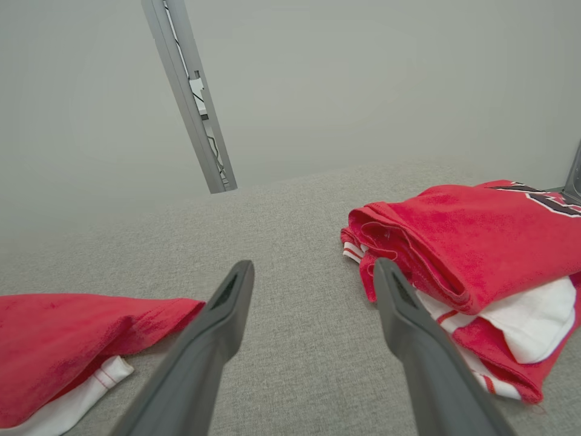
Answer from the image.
camera-nearest of the spot at x=203, y=241 and the spot at x=80, y=88:
The spot at x=203, y=241.
camera range to the spot at x=278, y=174:
75.9 centimetres.
the spot at x=557, y=334 vs the spot at x=295, y=157 closest:
The spot at x=557, y=334.
the spot at x=311, y=57 camera distance:
63.8 centimetres.
the spot at x=154, y=118 camera range:
66.1 centimetres.
